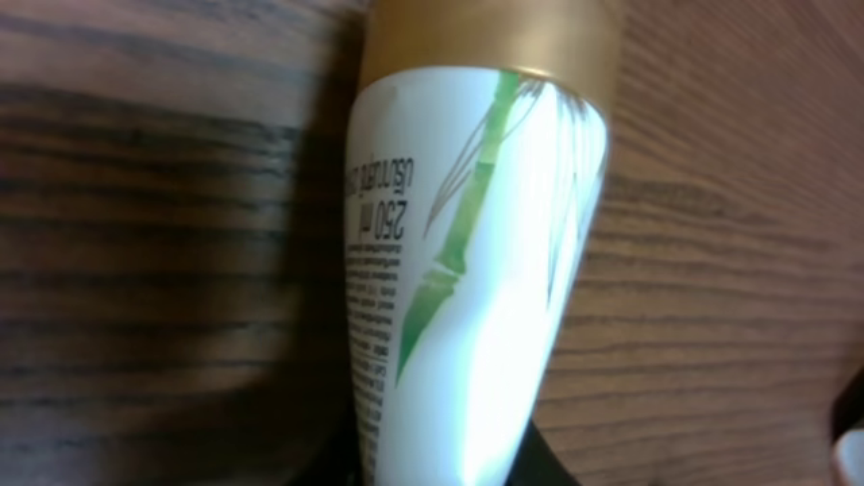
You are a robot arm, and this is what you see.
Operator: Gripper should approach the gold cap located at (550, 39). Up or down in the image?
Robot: up
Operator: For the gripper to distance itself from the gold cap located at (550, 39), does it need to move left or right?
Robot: left
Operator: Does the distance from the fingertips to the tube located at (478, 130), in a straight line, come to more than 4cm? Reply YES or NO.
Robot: YES
